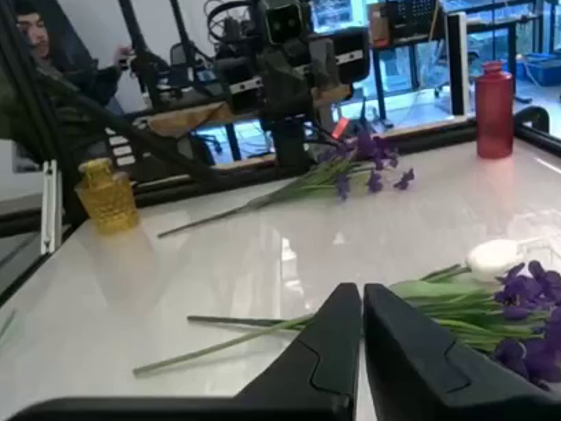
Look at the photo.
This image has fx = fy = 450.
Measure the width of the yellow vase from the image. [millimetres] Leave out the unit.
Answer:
67
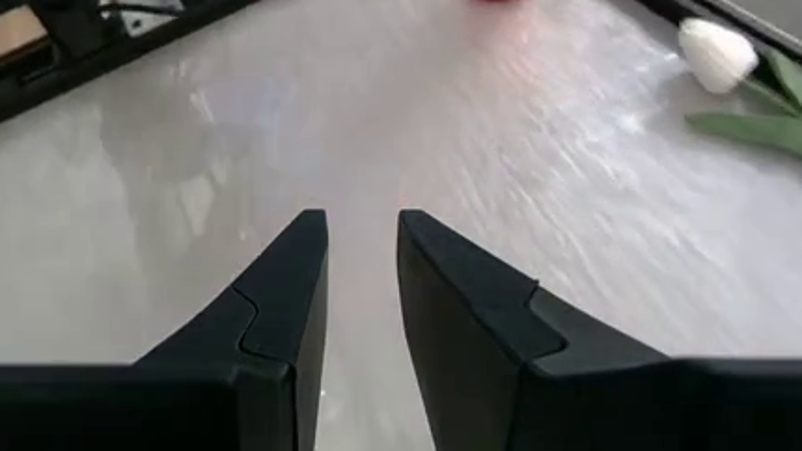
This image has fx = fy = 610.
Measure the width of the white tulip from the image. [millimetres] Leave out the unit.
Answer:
29
